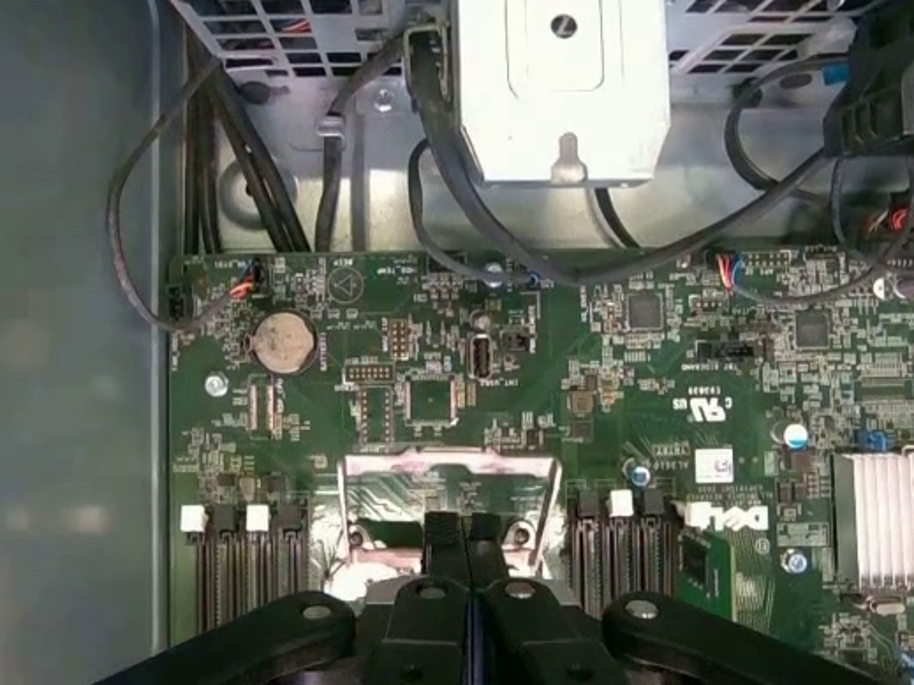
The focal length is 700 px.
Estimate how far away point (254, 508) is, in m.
0.216
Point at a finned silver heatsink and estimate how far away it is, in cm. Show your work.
Pixel: (909, 513)
Opposite edges: (910, 455), (910, 585)
Size in the image = 585 - 455 = 130 px
Physical size ≈ 4.3 cm
Distance from the camera = focal length · physical size / size in the image = 700 · 4.3 / 130 = 23.2 cm
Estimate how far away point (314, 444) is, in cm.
23.5
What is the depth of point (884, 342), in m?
0.240
